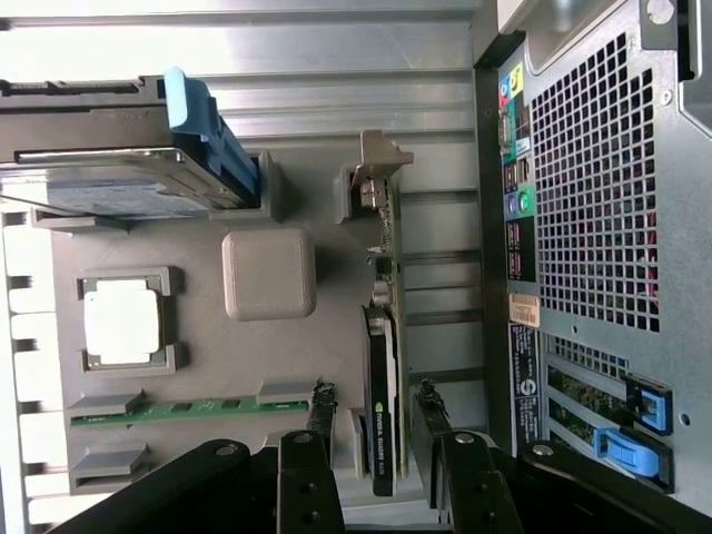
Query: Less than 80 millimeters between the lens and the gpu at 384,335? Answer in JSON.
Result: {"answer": false}
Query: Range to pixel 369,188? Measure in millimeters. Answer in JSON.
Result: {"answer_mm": 212}
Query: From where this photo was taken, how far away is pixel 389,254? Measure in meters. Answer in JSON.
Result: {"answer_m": 0.207}
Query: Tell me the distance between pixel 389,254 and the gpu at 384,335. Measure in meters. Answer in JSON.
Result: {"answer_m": 0.038}
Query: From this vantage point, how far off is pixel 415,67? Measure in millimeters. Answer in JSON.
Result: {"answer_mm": 285}
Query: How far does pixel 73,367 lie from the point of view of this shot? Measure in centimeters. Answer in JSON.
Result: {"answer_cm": 26.8}
